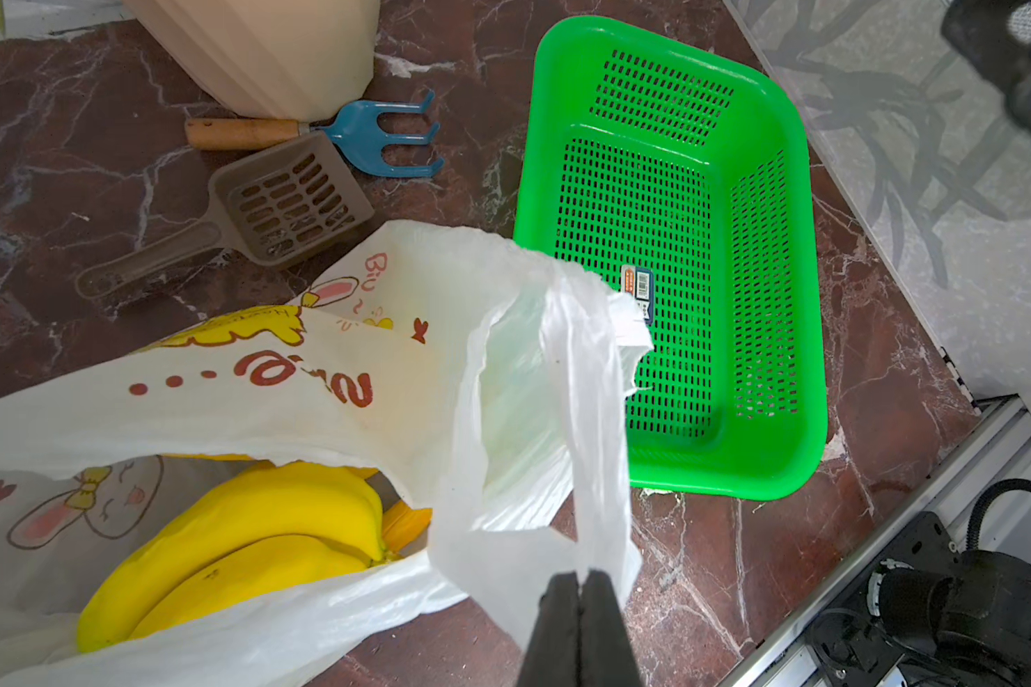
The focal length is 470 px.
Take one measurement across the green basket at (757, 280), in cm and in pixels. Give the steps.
Actual size ≈ 37.6 cm
Opposite edges: (651, 32), (683, 491)
Apparent size = √((683 - 651)² + (491 - 32)²) = 460 px
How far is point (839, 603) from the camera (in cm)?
43.1
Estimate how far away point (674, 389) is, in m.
0.447
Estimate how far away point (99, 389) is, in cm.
18.9
